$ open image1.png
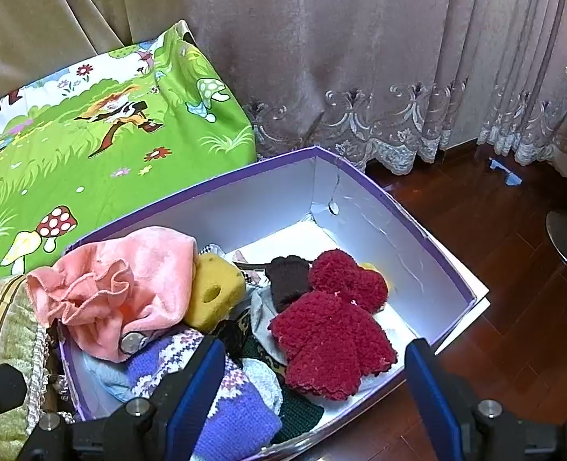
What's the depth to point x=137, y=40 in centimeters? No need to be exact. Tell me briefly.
Its depth is about 67 centimetres.
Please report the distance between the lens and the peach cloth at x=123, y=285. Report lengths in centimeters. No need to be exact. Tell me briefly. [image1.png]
Around 22 centimetres.
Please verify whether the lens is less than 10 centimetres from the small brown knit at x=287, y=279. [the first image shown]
no
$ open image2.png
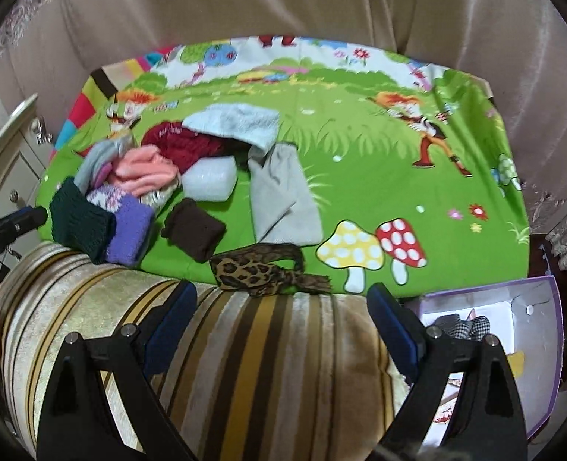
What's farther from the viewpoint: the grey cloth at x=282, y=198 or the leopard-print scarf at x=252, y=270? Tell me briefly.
The grey cloth, I'd say.
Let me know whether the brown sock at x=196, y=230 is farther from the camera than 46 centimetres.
no
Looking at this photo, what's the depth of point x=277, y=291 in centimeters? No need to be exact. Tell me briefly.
Depth: 17 centimetres.
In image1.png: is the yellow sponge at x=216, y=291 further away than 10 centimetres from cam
yes
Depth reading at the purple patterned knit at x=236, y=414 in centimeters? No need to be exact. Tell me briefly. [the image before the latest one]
Close to 20 centimetres.
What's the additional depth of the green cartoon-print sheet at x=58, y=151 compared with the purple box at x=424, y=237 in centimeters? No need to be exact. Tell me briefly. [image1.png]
by 16 centimetres
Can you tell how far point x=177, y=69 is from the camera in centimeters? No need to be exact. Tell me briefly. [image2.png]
Depth: 49 centimetres.
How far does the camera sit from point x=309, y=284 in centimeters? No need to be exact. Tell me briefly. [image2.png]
Somewhere near 18 centimetres.
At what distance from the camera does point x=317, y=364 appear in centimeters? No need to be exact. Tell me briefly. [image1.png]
25 centimetres, roughly.
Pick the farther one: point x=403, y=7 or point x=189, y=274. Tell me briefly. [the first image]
Point x=403, y=7 is more distant.
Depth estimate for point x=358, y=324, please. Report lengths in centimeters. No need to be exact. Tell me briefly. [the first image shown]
Somewhere near 27 centimetres.
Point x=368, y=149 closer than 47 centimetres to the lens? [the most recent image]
yes
